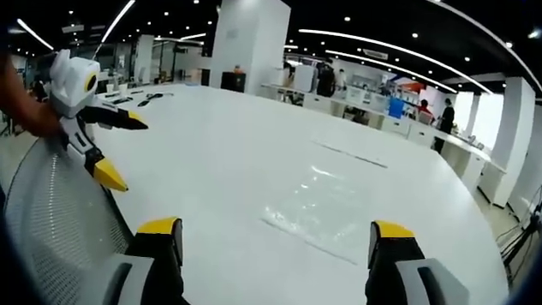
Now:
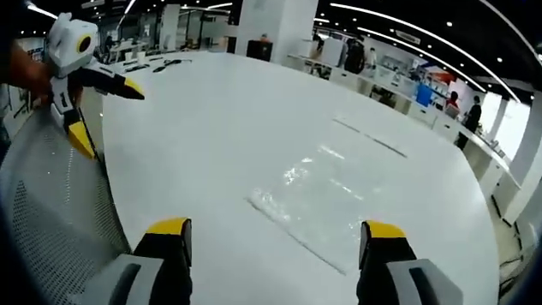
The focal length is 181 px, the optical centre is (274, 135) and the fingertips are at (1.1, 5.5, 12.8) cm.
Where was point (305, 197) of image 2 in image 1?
[310, 211]
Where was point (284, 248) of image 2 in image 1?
[303, 253]
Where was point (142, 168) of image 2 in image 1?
[153, 198]
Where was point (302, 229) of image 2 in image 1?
[314, 235]
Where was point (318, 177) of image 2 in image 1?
[316, 194]
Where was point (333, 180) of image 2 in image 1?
[329, 195]
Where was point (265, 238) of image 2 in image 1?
[284, 247]
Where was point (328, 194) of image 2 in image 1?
[328, 207]
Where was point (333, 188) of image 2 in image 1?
[331, 201]
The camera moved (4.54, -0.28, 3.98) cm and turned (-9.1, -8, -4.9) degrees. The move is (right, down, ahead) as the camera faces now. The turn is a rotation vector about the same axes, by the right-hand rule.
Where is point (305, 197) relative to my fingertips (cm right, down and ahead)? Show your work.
In image 1: (310, 211)
Lens distortion: small
Without the rotation = (310, 211) rotated by (9.1, 8, 4.9) degrees = (329, 185)
Shift in x = 329 − 305 = 24 px
Pixels from centre = 329 − 274 = 55 px
Depth = (focal length × move right − pixels from centre × move ahead) ÷ shift = (181 × 4.54 − 55 × 3.98) ÷ 24 = (821.74 − 218.9) ÷ 24 = 602.84 ÷ 24 = 25.1 cm
Right of the camera ≈ 4.5 cm
Down from the camera ≈ 9.0 cm
Offset = (right, down, depth) − fingertips = (4.5, 9.0, 25.1) − (1.1, 5.5, 12.8) = (3.4, 3.5, 12.3) cm
Is that point where the fingertips would close? no
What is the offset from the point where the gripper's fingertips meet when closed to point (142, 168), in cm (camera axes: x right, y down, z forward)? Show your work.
In image 1: (153, 198)
Lens distortion: too large to triangulate
Depth ≈ 23.6 cm
Right of the camera ≈ -21.7 cm
Down from the camera ≈ 5.3 cm
Offset = (right, down, depth) − fingertips = (-21.7, 5.3, 23.6) − (1.1, 5.5, 12.8) = (-22.8, -0.2, 10.8) cm
Is that point where the fingertips would close? no
